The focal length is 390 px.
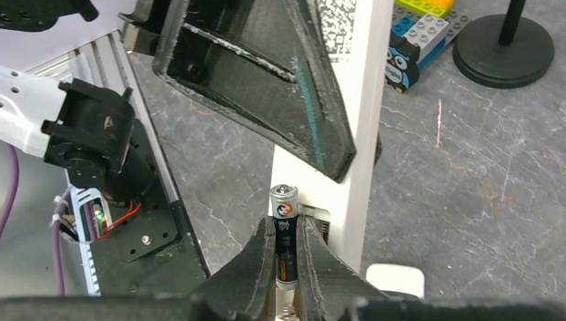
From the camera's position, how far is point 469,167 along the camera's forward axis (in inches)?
16.75

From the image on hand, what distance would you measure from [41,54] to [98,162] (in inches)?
15.36

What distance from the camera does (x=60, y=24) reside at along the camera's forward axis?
24.98 inches

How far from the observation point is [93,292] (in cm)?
43.0

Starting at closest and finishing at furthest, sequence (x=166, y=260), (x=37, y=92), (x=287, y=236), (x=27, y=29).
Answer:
1. (x=287, y=236)
2. (x=27, y=29)
3. (x=37, y=92)
4. (x=166, y=260)

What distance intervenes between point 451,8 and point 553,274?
37.6cm

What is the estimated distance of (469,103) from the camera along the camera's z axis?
46.8 cm

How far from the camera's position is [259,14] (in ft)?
0.49

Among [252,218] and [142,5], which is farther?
[252,218]

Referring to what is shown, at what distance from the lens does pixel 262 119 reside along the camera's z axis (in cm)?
15.2

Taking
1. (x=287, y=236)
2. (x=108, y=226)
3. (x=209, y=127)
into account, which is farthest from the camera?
(x=209, y=127)

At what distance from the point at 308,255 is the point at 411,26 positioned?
472 millimetres

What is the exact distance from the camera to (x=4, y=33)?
602 millimetres

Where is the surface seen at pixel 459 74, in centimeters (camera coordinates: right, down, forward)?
(22.2, -10.8, 49.2)

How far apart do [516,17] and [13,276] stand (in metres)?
0.66

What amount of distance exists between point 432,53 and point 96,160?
0.40 meters

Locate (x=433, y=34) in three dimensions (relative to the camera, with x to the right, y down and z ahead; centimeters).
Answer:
(18.0, -15.0, 47.1)

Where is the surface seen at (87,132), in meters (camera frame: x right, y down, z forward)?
(-0.180, -0.025, 0.368)

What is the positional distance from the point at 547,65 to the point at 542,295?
271 millimetres

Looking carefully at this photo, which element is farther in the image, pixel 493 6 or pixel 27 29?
pixel 493 6

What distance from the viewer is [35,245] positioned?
47.9 cm

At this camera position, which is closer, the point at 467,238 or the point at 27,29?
the point at 27,29

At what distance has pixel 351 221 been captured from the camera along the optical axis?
0.14 m
